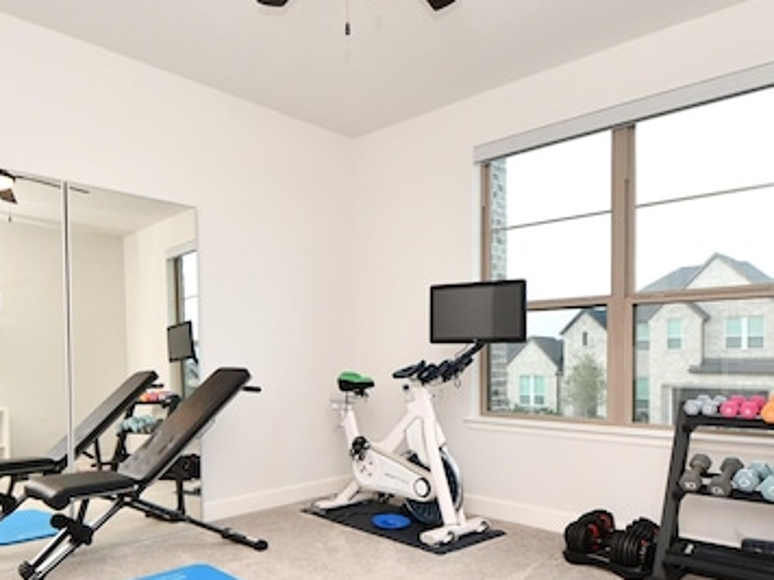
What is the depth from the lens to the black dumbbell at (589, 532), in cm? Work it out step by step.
Opposite edges: (564, 529), (615, 529)
Real size parallel to the image plane ≈ 26.2 cm
Size in the image = 615 - 564 = 51 px
Focal length ≈ 620 px
Depth = focal length × real size / size in the image = 620 × 26.2 / 51 = 318.5 cm
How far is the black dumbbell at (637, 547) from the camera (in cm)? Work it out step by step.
Opposite edges: (640, 517), (640, 578)
Real size parallel to the image plane ≈ 28.9 cm
Size in the image = 578 - 517 = 61 px
Depth = focal length × real size / size in the image = 620 × 28.9 / 61 = 293.7 cm
